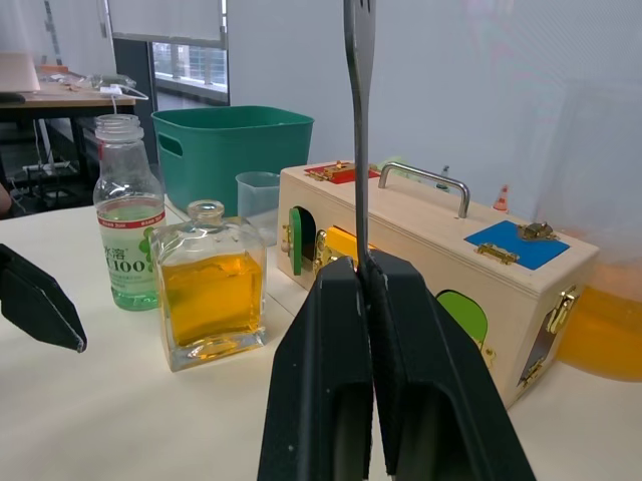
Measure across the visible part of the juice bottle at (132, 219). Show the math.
True size ≈ 19.2 cm
Opposite edges: (112, 118), (150, 309)
Size in pixels = √((150 - 112)² + (309 - 118)²) = 195 px
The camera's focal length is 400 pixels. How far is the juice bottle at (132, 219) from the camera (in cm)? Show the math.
Depth = focal length × true size / size in pixels = 400 × 19.2 / 195 = 39.4 cm
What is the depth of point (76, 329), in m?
0.163
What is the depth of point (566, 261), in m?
0.301
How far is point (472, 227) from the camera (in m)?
0.347
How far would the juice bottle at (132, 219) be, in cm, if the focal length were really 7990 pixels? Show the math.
Depth = focal length × true size / size in pixels = 7990 × 19.2 / 195 = 786.7 cm
